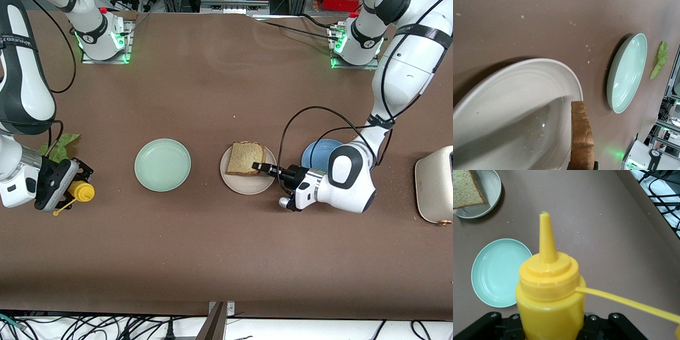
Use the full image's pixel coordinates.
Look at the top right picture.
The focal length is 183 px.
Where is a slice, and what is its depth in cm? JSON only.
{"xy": [582, 138], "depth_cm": 15.6}
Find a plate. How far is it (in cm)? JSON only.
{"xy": [499, 124], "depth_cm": 18.7}
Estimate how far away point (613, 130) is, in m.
0.574
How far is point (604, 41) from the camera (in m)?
0.336
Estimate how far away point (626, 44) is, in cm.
37.5
